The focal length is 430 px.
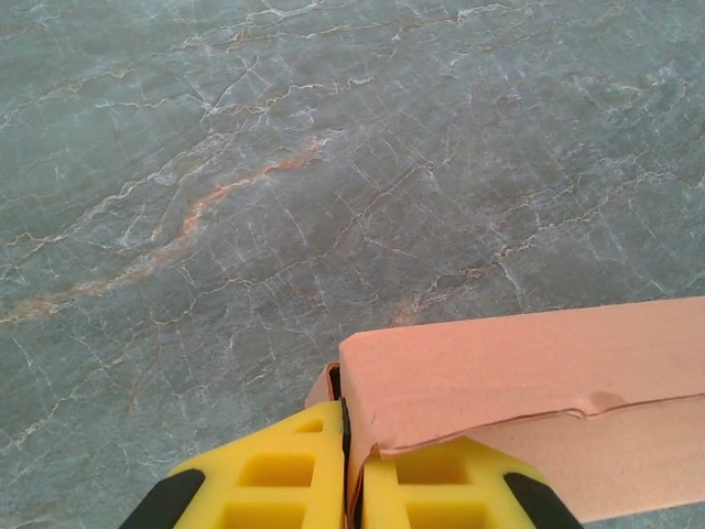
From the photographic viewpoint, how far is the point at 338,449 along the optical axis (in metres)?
0.07

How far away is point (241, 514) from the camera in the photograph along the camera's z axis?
0.06 meters

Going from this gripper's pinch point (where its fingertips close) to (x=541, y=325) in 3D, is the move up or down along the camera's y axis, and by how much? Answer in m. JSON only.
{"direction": "up", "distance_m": 0.022}

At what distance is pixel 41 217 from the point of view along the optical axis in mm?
202

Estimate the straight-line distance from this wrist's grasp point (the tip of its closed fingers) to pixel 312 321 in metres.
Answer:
0.11

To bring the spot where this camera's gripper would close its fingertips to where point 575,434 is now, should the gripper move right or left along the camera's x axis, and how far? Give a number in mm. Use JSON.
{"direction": "right", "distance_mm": 44}

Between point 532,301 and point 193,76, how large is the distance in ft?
0.72

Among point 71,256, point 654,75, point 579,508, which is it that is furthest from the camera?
point 654,75

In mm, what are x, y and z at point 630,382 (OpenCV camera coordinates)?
(53, 22, 81)

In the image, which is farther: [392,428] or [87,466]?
[87,466]

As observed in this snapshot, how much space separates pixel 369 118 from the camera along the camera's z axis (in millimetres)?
245

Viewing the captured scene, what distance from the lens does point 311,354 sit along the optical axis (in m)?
0.20

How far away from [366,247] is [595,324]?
0.13 m

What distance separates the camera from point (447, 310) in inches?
8.38

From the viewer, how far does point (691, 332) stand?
94mm

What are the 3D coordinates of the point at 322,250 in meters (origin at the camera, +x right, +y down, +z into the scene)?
(-0.012, -0.007, 0.215)

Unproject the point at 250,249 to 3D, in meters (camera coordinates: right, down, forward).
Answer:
(-0.047, -0.008, 0.210)

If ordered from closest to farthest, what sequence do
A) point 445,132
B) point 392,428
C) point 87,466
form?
point 392,428 < point 87,466 < point 445,132

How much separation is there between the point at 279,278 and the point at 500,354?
138 mm

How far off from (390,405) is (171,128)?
0.20 meters

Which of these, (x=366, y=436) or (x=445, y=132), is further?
(x=445, y=132)

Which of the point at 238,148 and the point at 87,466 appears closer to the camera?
the point at 87,466

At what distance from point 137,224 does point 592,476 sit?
0.20 m

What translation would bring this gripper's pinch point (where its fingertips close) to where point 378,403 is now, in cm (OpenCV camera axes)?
(0.4, -1.1, -1.8)

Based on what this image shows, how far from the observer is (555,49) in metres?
0.28

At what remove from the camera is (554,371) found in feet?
0.27
